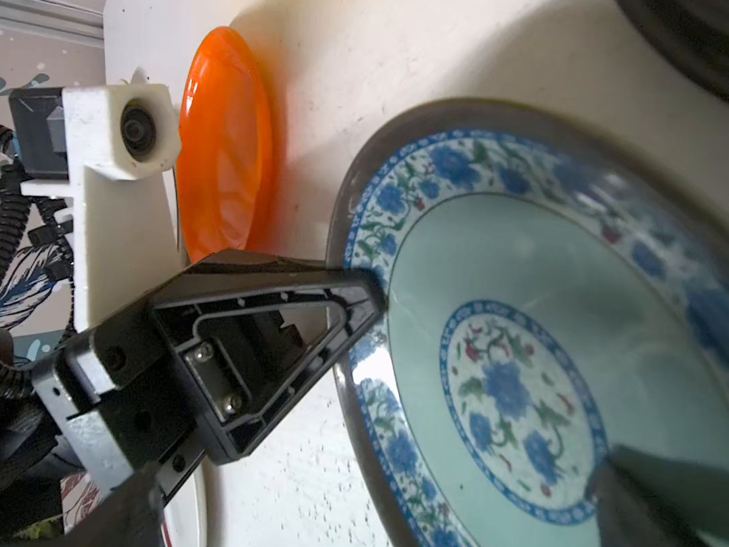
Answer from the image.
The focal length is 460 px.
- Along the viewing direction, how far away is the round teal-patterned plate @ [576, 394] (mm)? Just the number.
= 107
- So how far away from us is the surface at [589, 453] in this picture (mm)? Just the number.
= 108
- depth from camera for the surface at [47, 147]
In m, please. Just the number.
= 0.162
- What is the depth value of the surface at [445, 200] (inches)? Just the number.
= 4.7
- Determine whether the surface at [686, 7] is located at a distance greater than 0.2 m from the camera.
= no
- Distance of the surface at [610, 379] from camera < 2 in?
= no
